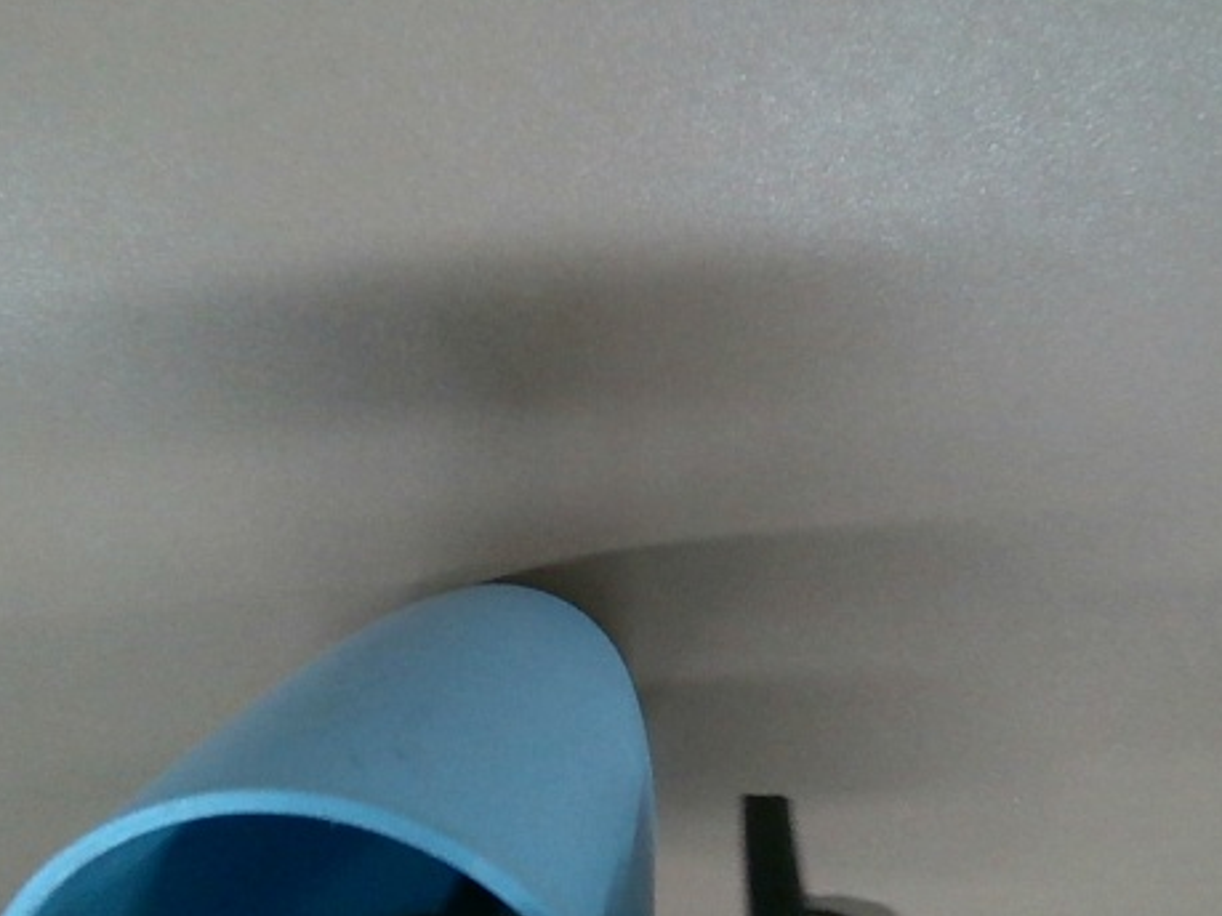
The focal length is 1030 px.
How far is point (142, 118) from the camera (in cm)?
18.8
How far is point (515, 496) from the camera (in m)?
0.203
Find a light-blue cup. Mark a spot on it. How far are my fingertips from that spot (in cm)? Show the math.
Where the fingertips would meet: pixel (641, 853), depth: about 16.4 cm
Light-blue cup: pixel (464, 741), depth: about 13.2 cm
Forward = object depth - fingertip depth = 13.2 - 16.4 = -3.2 cm
Right of the fingertips: about -2.0 cm
Down from the fingertips: about -2.6 cm
Distance = sqrt(forward^2 + right^2 + down^2) = sqrt((-3.2)^2 + (-2.0)^2 + (-2.6)^2) = 4.6 cm
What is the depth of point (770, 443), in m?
0.198
